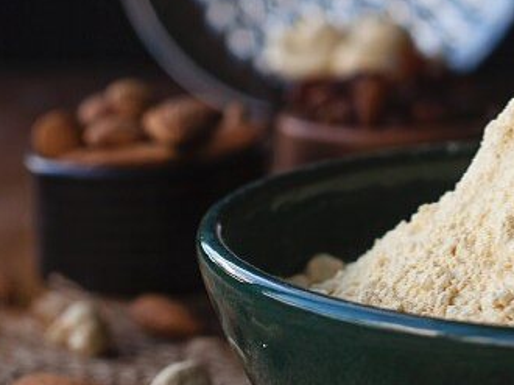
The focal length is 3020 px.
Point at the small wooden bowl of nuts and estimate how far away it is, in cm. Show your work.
Position in the image: (134, 183)
Endpoints: (39, 253), (242, 108)
Size in the image = sqrt((242 - 39)^2 + (253 - 108)^2) = 249 px
Physical size: about 6.9 cm
Depth = focal length * physical size / size in the image = 3020 * 6.9 / 249 = 83.7 cm
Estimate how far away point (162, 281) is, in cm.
83.9
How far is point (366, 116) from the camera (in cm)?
84.7
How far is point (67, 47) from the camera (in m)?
1.180
